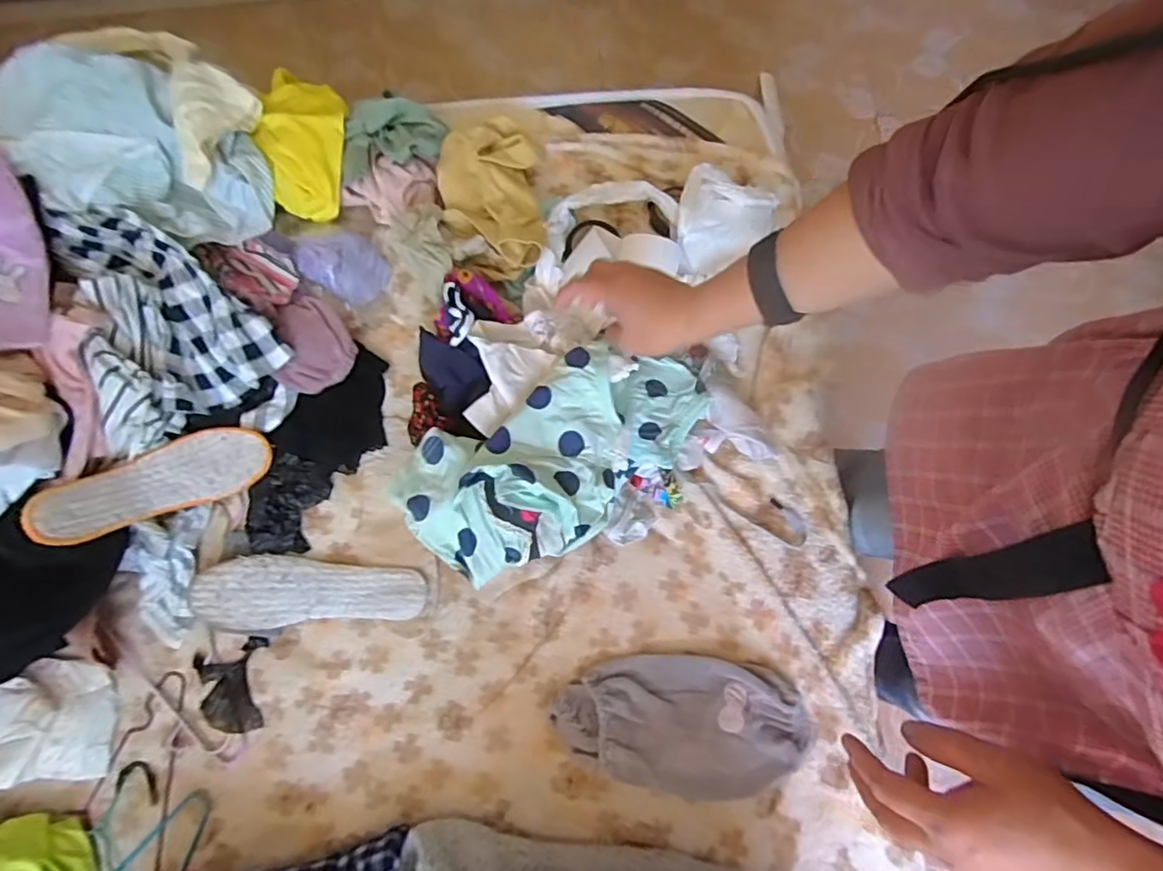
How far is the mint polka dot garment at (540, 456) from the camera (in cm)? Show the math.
Edge pixels: (425, 547), (704, 385)
Real size ≈ 33.1 cm
Size in the image = √((704 − 425)² + (547 − 385)²) = 323 px
Focal length ≈ 600 px
Depth = focal length × real size / size in the image = 600 × 33.1 / 323 = 61.5 cm
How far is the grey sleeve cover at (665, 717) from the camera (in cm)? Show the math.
Edge pixels: (556, 697), (807, 750)
Real size ≈ 27.6 cm
Size in the image = √((807 − 556)² + (750 − 697)²) = 257 px
Depth = focal length × real size / size in the image = 600 × 27.6 / 257 = 64.4 cm
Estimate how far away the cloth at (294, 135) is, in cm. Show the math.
Edge pixels: (303, 81), (293, 215)
Real size ≈ 16.5 cm
Size in the image = √((303 − 293)² + (215 − 81)²) = 134 px
Depth = focal length × real size / size in the image = 600 × 16.5 / 134 = 73.9 cm
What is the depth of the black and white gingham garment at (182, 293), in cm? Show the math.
Edge pixels: (100, 211), (254, 409)
Real size ≈ 28.9 cm
Size in the image = √((254 − 100)² + (409 − 211)²) = 251 px
Depth = focal length × real size / size in the image = 600 × 28.9 / 251 = 69.1 cm
